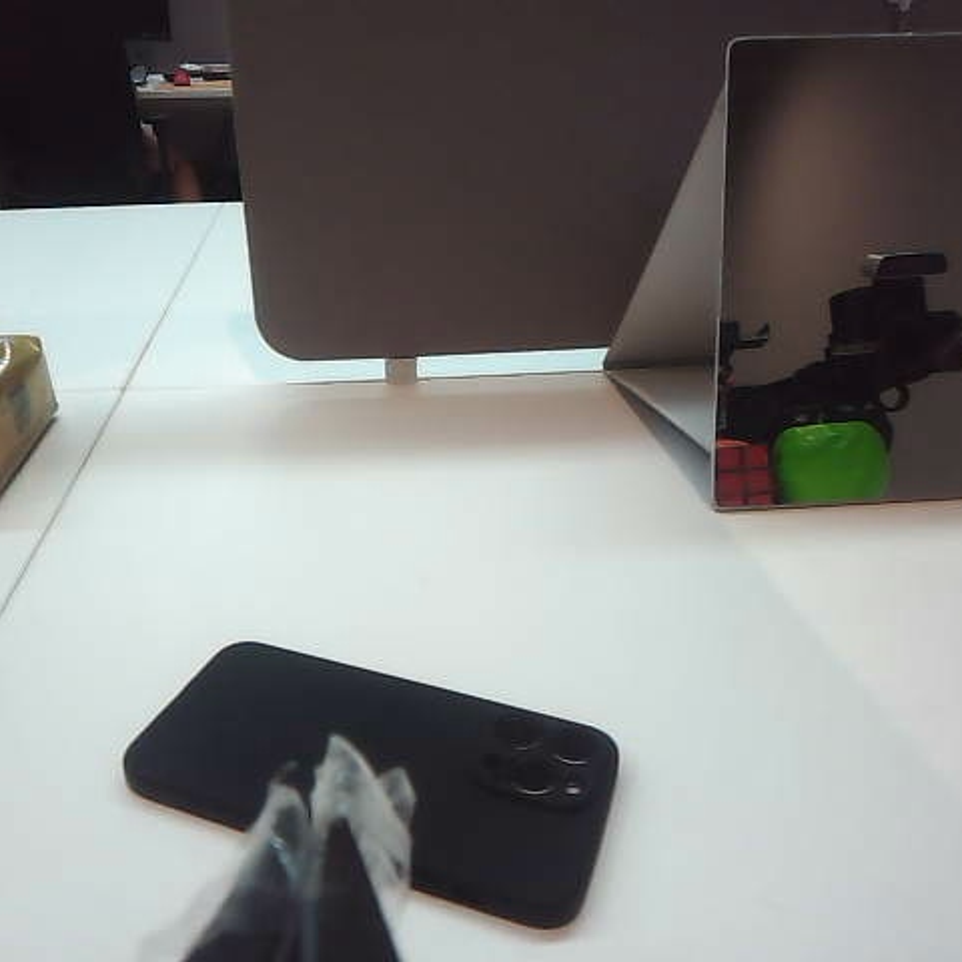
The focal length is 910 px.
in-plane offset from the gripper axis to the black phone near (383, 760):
0.2 centimetres to the right / 15.6 centimetres down.
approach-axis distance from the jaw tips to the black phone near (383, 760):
16.3 centimetres.
